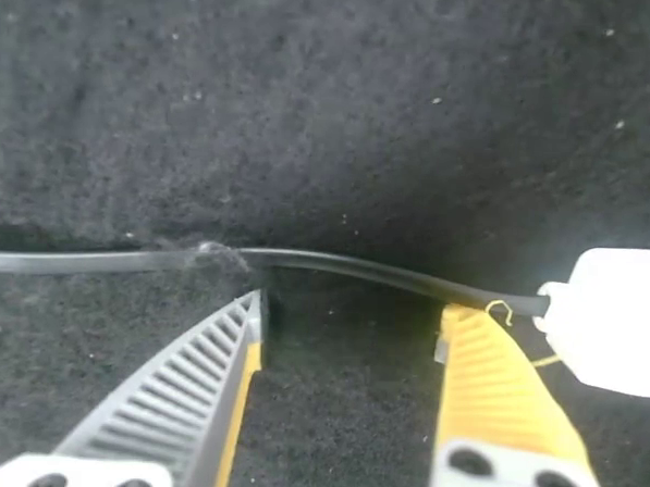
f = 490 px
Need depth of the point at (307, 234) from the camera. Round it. about 11cm
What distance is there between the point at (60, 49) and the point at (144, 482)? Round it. about 8cm
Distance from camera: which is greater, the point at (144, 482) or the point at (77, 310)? the point at (77, 310)
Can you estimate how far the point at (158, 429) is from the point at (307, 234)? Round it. about 5cm
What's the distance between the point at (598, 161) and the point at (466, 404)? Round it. about 6cm
